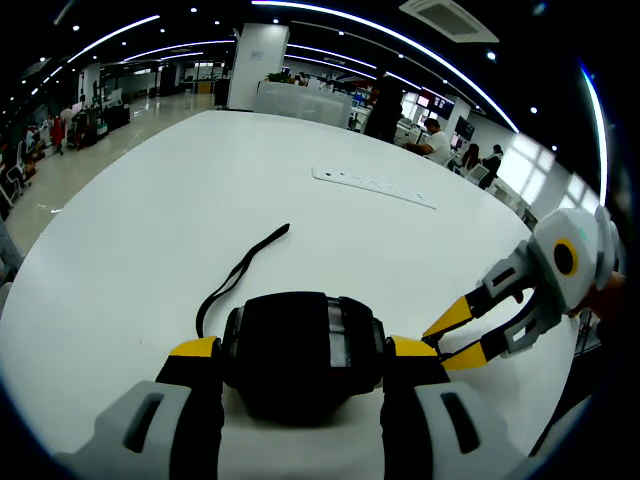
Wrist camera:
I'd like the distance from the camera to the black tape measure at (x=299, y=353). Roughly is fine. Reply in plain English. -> In camera coordinates, the black tape measure at (x=299, y=353) has a depth of 74mm.
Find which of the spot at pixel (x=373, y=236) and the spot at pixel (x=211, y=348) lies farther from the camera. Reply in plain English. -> Between the spot at pixel (x=211, y=348) and the spot at pixel (x=373, y=236), the one that lies farther from the camera is the spot at pixel (x=373, y=236).
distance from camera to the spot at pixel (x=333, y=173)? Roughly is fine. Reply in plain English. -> Along the camera's viewing axis, the spot at pixel (x=333, y=173) is 403mm out.
